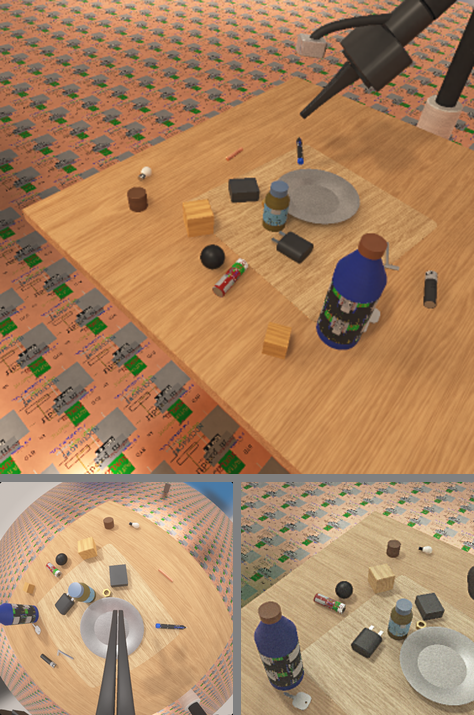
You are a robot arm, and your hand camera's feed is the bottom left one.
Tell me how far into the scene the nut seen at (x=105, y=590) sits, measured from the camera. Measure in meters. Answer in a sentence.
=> The z-distance from the camera to the nut seen at (x=105, y=590) is 0.263 meters.
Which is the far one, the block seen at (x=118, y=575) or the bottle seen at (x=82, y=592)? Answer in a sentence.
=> Of the block seen at (x=118, y=575) and the bottle seen at (x=82, y=592), the more remote from the camera is the block.
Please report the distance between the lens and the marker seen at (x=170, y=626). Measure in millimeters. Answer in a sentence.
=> Along the camera's viewing axis, the marker seen at (x=170, y=626) is 236 millimeters out.
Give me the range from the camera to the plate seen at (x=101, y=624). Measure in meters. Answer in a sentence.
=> The z-distance from the camera to the plate seen at (x=101, y=624) is 0.257 meters.
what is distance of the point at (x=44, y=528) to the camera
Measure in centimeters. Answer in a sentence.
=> The z-distance from the camera to the point at (x=44, y=528) is 114.9 centimeters.
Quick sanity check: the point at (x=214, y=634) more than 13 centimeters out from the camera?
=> yes
